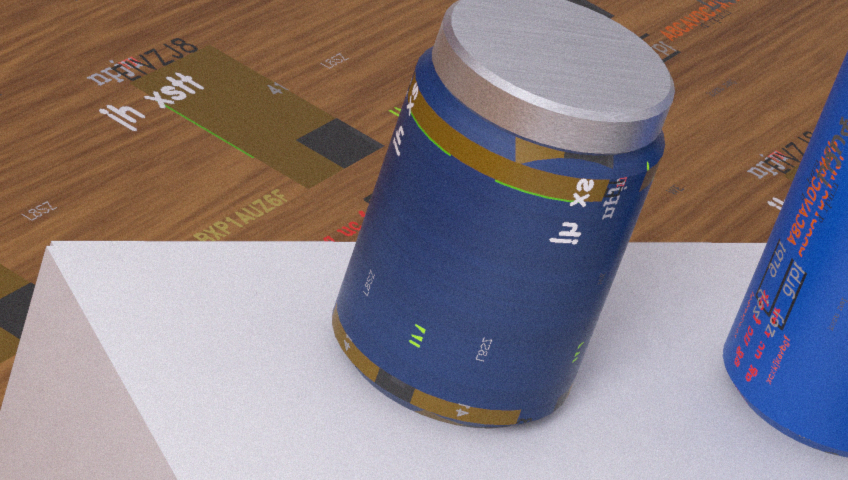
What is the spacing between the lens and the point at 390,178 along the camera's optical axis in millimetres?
940

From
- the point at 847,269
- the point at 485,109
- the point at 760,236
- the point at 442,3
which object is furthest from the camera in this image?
the point at 442,3

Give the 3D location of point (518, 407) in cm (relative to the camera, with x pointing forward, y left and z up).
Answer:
(95.4, -2.9, -5.1)

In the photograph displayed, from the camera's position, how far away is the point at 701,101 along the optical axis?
1.904 meters

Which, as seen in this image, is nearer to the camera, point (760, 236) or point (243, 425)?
point (243, 425)

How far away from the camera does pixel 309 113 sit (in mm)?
1745

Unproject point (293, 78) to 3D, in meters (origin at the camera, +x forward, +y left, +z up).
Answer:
(1.774, 0.074, 0.092)

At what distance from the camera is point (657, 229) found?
1.751 m

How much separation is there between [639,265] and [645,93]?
0.537ft

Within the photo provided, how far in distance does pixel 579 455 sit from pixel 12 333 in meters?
0.568

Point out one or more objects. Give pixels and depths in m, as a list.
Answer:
- jar [503, 210]: 0.913 m

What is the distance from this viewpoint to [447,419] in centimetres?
95.4

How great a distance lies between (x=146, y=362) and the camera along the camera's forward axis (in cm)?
93.8

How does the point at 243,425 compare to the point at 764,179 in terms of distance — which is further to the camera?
the point at 764,179

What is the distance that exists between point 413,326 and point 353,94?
84.7 cm

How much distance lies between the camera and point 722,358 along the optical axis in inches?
40.97

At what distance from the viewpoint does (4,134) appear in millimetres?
1628

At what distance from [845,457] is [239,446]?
21.4 centimetres
